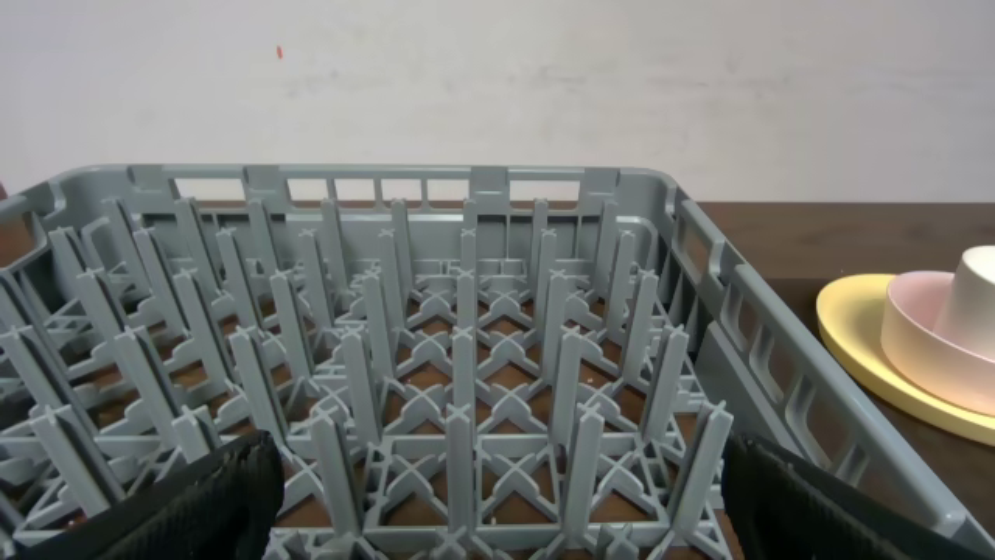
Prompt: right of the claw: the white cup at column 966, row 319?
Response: Yes.

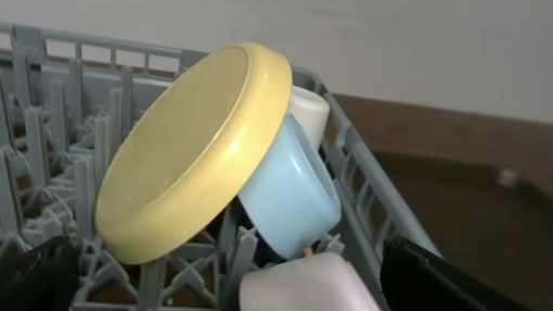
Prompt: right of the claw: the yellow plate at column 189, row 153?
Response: No.

